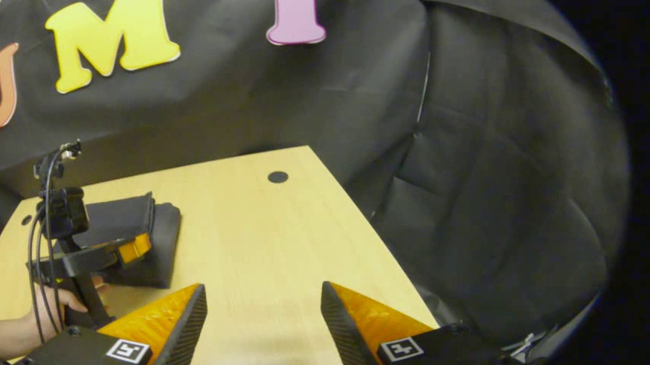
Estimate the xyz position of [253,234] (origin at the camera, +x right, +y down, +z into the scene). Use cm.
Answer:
(-14.4, 12.2, 48.3)

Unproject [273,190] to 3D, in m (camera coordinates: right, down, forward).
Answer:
(-0.128, 0.022, 0.608)

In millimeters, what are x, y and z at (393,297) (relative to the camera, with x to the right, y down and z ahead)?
(134, 226, 388)

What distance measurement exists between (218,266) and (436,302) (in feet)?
3.509

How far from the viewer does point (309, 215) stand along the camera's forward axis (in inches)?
21.54

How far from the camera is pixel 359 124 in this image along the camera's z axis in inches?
31.62

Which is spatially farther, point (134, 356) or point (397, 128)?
point (397, 128)

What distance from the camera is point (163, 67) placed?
0.445 meters

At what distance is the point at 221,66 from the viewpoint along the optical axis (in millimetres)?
518

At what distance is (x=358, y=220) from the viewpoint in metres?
0.544

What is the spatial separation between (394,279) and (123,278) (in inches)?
20.08

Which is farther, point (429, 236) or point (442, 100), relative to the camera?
point (429, 236)

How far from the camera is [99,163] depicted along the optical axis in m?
0.506

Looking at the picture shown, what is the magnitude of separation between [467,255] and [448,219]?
7.42 inches

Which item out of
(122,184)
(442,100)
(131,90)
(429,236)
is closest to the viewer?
(131,90)

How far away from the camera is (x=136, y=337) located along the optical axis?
0.202 feet

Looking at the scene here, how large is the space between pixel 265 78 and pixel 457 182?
0.725 meters

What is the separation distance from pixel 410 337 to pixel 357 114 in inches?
30.39

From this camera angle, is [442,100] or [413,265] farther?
[413,265]

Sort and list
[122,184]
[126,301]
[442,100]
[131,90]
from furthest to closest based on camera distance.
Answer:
1. [442,100]
2. [122,184]
3. [131,90]
4. [126,301]

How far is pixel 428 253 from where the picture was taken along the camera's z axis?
966 millimetres

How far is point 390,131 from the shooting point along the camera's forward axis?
2.773 feet

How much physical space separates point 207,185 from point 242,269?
0.308 metres
